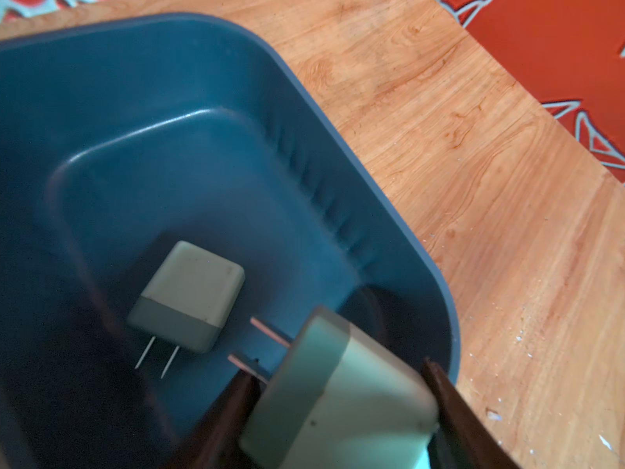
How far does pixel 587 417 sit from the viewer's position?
194 mm

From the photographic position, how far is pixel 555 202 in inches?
10.51

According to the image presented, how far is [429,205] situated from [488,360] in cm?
12.5

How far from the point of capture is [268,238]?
18.9 cm

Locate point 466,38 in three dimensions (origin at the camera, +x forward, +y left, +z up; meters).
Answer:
(0.335, -0.212, 0.252)

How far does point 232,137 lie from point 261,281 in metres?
0.108

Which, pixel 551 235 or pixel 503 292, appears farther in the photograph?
pixel 551 235

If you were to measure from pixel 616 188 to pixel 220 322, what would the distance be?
473 millimetres

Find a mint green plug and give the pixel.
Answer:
(343,401)

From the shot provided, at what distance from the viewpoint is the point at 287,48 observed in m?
0.256

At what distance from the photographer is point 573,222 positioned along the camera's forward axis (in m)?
0.263

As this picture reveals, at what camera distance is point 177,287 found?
145 millimetres

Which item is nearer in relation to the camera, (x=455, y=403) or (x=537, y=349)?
(x=455, y=403)

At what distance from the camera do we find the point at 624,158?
1.108 feet

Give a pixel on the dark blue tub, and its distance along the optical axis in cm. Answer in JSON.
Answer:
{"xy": [362, 170], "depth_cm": 14.7}

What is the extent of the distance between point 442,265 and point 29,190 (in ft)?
0.918

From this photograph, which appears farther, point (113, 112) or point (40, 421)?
point (113, 112)

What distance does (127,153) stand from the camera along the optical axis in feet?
0.620

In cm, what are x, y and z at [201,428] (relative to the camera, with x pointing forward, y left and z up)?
(7.0, 2.7, -4.5)
